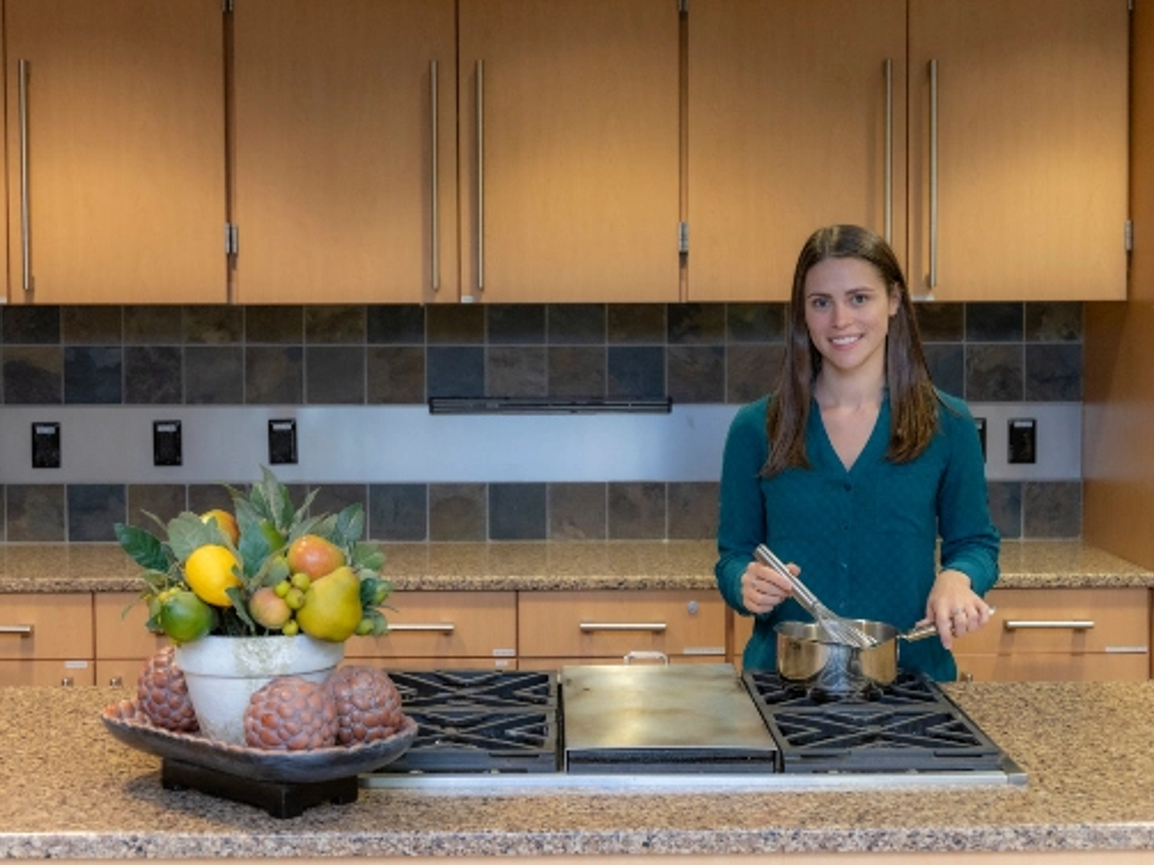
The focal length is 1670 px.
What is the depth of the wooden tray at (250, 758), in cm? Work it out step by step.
Endpoints: (104, 728), (415, 738)
Real size ≈ 31.8 cm
Size in the image = √((415 − 104)² + (738 − 728)²) = 311 px
Depth = focal length × real size / size in the image = 1670 × 31.8 / 311 = 170.8 cm
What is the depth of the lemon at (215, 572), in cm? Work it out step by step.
Endpoints: (211, 543), (211, 605)
Real size ≈ 6.4 cm
Size in the image = 605 − 543 = 62 px
Depth = focal length × real size / size in the image = 1670 × 6.4 / 62 = 172.4 cm
